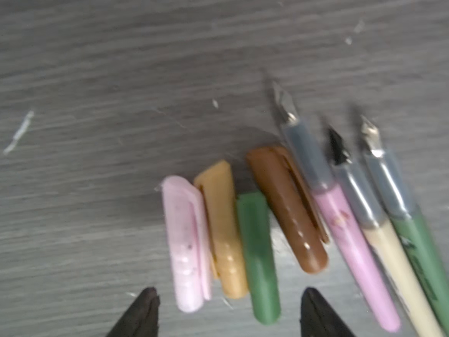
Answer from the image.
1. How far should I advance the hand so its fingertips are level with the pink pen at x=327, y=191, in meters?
0.027 m
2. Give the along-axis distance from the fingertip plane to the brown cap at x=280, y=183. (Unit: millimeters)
27 mm
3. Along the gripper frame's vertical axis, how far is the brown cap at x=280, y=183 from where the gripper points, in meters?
up: 0.033 m
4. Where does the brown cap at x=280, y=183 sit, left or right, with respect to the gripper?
right
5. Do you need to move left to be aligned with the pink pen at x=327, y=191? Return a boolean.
false
